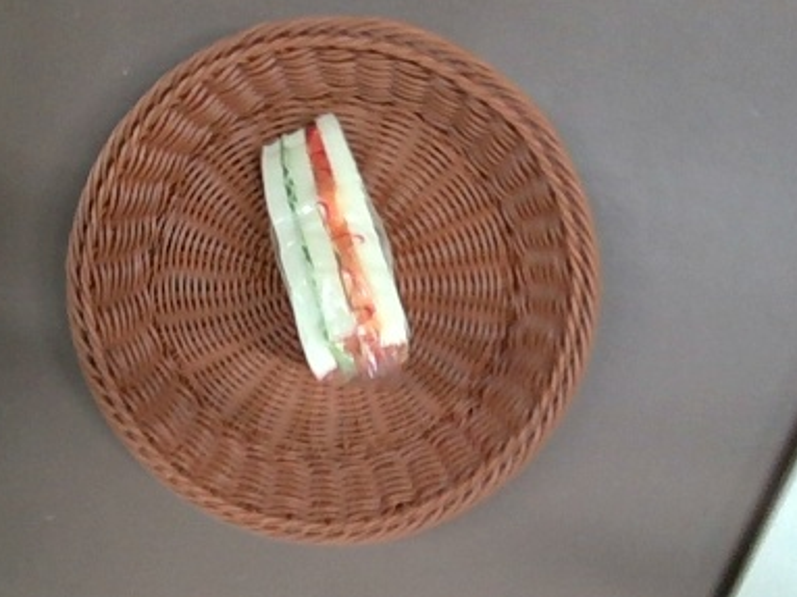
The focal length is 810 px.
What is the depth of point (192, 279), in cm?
48.9
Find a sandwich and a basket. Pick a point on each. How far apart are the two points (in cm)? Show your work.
Sandwich: at (336, 256), depth ≈ 39.8 cm
Basket: at (163, 392), depth ≈ 49.1 cm
Difference across the image ≈ 12.5 cm
Depth difference = 49.1 - 39.8 = 9.3 cm
Total distance = √(difference across the image² + depth difference²) = √(12.5² + 9.3²) = 15.6 cm
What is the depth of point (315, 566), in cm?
54.2
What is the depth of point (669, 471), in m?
0.52
